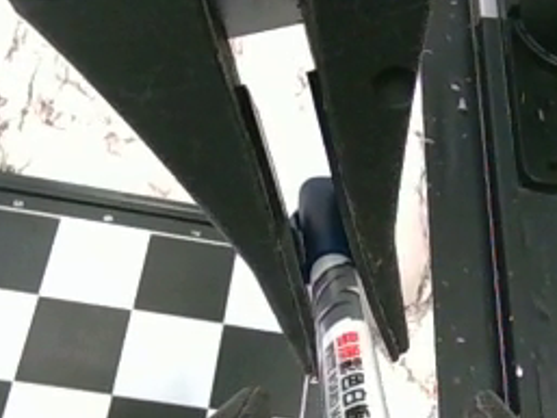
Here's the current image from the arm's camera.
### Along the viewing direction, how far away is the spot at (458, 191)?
I'd say 41.0 centimetres.

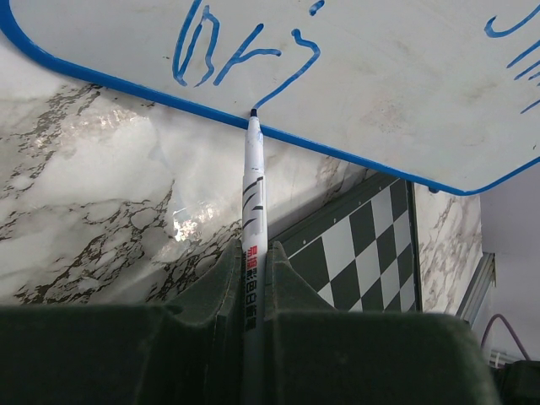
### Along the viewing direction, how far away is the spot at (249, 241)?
I'd say 12.4 centimetres.

